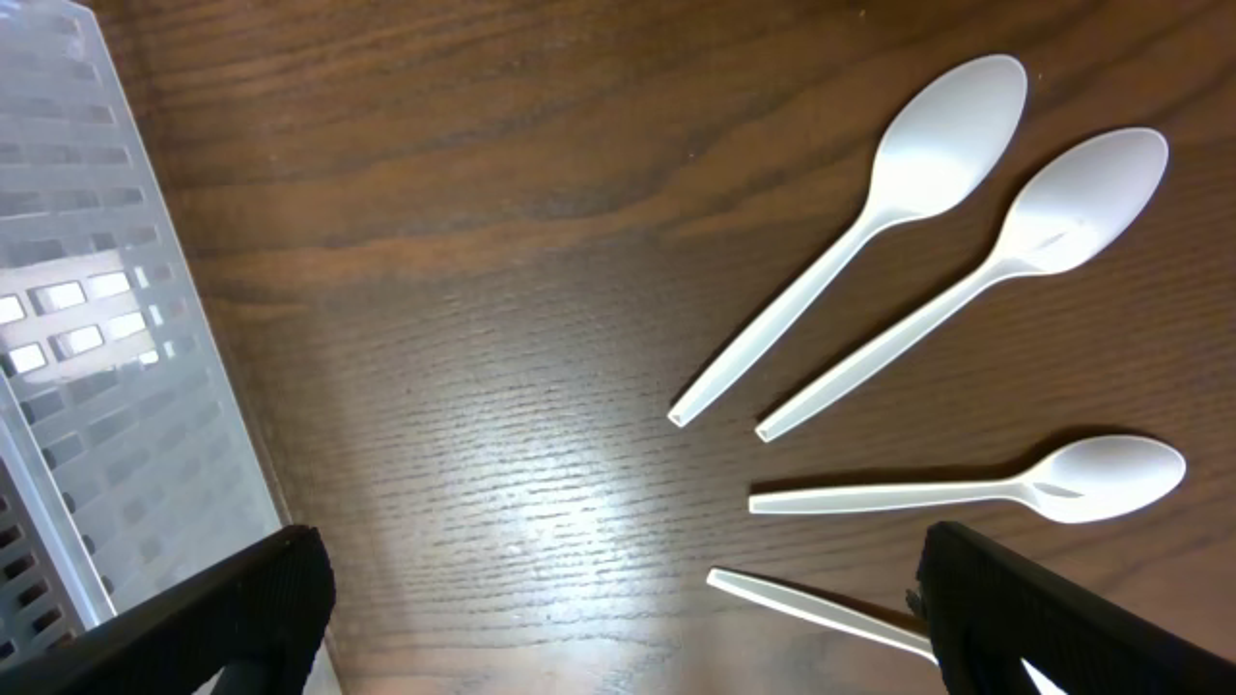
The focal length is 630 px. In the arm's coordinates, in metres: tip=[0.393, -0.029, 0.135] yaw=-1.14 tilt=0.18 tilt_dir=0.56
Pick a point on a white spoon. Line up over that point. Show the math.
White spoon: pixel (951, 132)
Where the gripper would land: (623, 340)
Error right in the picture ≈ 0.108 m
Error up in the picture ≈ 0.075 m
Picture right, in the arm's axes = (cos(yaw), sin(yaw)) = (cos(-1.14), sin(-1.14)) = (0.418, -0.909)
Picture up, in the arm's axes = (-sin(yaw), cos(yaw)) = (0.909, 0.418)
Move = error right · picture right + error up · picture up = 0.108 · (0.418, -0.909) + 0.075 · (0.909, 0.418) = (0.113, -0.067) m
Target = tip + move = (0.393, -0.029) + (0.113, -0.067) = (0.506, -0.096) m
Length of the move = √(0.113² + (-0.067)²) = 0.131 m
Lined up to begin with (within 0.02 m)? 0.131 ≥ 0.02, so no
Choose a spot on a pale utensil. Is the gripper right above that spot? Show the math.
Pale utensil: pixel (1109, 473)
Where the gripper would land: (623, 340)
Error right in the picture ≈ 0.189 m
Error up in the picture ≈ -0.049 m
Picture right, in the arm's axes = (cos(yaw), sin(yaw)) = (cos(-1.14), sin(-1.14)) = (0.418, -0.909)
Picture up, in the arm's axes = (-sin(yaw), cos(yaw)) = (0.909, 0.418)
Move = error right · picture right + error up · picture up = 0.189 · (0.418, -0.909) + (-0.049) · (0.909, 0.418) = (0.034, -0.192) m
Target = tip + move = (0.393, -0.029) + (0.034, -0.192) = (0.427, -0.221) m
Length of the move = √(0.034² + (-0.192)²) = 0.195 m
Lined up (within 0.02 m)? 0.195 ≥ 0.02, so no
